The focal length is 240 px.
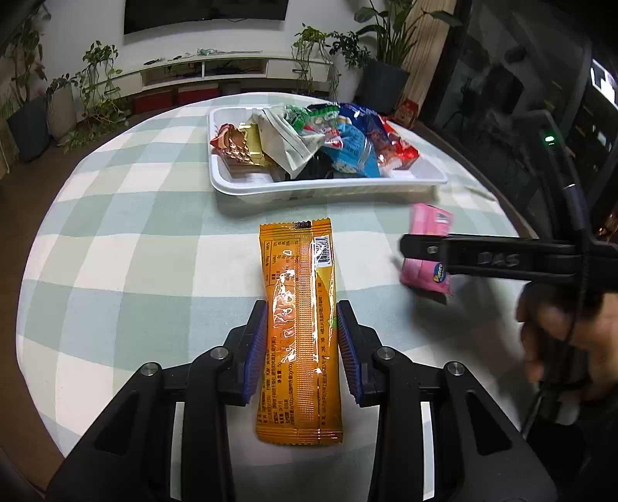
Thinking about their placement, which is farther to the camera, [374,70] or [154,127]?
[374,70]

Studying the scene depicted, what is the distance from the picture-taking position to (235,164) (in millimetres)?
209

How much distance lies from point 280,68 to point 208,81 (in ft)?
1.888

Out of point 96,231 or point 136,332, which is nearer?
point 136,332

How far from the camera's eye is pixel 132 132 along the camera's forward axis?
26.9cm

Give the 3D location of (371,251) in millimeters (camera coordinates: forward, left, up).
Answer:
(194, -59, -6)

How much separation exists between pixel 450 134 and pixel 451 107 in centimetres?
33.7

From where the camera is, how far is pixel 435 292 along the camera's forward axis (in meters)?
0.177

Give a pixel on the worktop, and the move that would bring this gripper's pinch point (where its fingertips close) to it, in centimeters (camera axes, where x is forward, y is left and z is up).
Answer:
(116,246), offset (1.8, 14.7, 3.3)

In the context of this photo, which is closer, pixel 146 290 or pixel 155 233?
pixel 146 290

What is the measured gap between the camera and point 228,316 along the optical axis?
138 millimetres

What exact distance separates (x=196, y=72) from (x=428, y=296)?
2.101 meters

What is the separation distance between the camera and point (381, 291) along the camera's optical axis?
0.557 ft

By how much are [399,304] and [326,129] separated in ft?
0.584

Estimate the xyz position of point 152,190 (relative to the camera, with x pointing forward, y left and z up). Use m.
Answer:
(0.195, 0.144, 0.053)

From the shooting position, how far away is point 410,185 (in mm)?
227

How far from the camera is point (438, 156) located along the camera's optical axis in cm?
39.2

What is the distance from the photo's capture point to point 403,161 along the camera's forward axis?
0.931 ft
